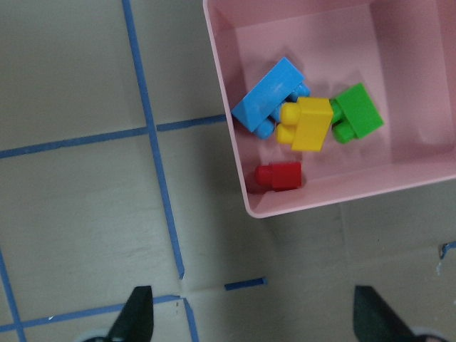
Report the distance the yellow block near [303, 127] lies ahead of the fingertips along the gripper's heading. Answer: 25.7 cm
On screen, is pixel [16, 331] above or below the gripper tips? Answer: below
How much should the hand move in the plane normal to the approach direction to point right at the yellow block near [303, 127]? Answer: 7.8 cm to the right; 8.6 cm up
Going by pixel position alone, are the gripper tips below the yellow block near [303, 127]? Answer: yes
